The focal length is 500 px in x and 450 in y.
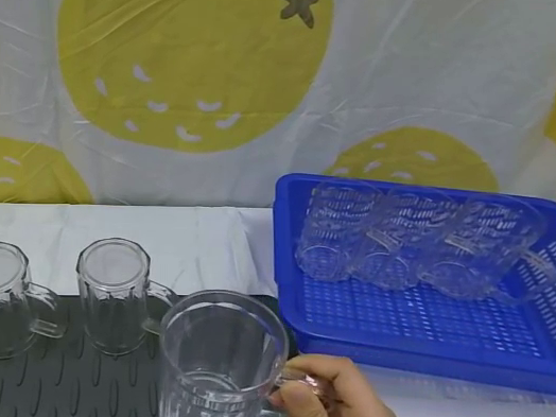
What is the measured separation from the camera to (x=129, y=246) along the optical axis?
50.2 centimetres

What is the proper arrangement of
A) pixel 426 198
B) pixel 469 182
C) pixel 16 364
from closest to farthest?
pixel 16 364 → pixel 426 198 → pixel 469 182

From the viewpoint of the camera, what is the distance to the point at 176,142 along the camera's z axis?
2.189 feet

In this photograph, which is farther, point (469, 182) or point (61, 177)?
point (469, 182)

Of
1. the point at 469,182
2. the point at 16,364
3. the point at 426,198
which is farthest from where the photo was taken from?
the point at 469,182

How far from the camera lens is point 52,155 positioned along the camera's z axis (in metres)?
0.651

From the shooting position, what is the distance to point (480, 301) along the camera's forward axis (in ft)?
2.307

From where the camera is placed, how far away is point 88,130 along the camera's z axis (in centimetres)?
63.1

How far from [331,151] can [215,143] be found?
0.553ft

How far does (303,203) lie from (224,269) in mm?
138

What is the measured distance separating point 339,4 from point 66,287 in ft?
1.607

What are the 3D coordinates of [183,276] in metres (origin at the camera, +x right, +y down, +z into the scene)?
(-0.120, 0.100, 0.649)

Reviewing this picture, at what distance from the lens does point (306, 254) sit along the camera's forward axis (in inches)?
27.08

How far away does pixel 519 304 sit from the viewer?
709mm

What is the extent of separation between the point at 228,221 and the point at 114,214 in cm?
17.3

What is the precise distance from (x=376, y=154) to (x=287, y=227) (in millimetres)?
252

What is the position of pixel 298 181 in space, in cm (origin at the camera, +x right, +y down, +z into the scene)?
(2.4, -3.7, 65.9)

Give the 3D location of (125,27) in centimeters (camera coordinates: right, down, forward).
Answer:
(-16.7, -23.1, 53.4)

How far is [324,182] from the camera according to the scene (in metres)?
0.655

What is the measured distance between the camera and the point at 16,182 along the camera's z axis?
66.0 centimetres

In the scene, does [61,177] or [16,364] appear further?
[61,177]

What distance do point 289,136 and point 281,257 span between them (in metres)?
0.212
